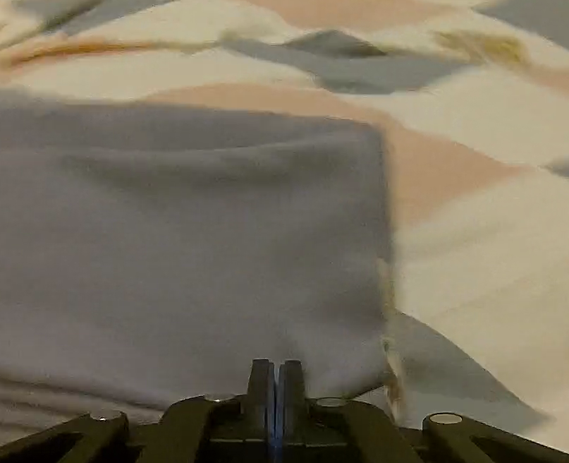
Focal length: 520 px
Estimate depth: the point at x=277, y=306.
16.1 cm

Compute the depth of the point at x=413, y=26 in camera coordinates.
43.4 cm

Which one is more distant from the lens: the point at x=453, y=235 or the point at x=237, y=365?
The point at x=453, y=235

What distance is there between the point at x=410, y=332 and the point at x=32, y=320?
13.2 cm

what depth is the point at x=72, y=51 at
39.9 cm

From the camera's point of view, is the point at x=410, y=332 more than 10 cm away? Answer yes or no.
Yes

